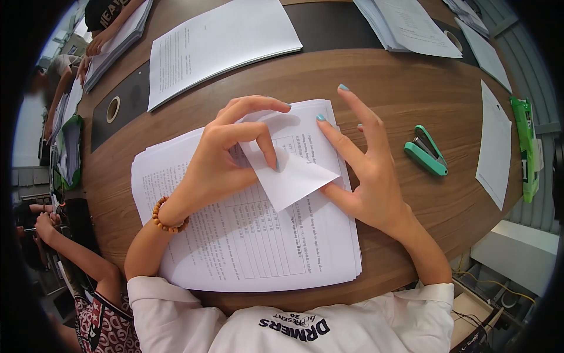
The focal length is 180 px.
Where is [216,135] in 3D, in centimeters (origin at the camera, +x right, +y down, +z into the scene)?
(-6.0, -3.5, 13.6)

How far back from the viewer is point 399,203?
6.65 inches

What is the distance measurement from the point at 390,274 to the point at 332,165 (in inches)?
8.87

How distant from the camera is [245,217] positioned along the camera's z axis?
0.196 m

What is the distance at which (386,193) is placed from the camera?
158 mm

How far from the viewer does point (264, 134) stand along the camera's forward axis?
152 millimetres

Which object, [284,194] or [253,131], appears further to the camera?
[284,194]

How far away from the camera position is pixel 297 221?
7.57 inches

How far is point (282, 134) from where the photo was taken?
0.625 feet

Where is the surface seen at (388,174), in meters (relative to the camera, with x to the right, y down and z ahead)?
(0.097, -0.004, 0.160)

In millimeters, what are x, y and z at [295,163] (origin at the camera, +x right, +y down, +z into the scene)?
(6, -15, 178)

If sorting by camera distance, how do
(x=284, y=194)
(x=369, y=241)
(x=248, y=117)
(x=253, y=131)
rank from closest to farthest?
(x=253, y=131) → (x=284, y=194) → (x=248, y=117) → (x=369, y=241)

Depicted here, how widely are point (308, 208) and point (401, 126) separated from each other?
19.6 centimetres

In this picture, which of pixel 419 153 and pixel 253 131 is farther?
pixel 419 153

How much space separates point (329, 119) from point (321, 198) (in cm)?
8.8

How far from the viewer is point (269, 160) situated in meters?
0.166

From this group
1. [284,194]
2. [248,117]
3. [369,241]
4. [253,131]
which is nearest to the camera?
[253,131]

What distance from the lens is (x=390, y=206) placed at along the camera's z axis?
0.536 ft

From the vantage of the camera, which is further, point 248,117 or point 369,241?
point 369,241

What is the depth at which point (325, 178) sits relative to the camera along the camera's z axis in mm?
176

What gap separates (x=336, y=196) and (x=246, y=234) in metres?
0.108

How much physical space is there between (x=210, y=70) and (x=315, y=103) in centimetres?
19.6

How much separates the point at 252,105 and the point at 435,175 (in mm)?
292
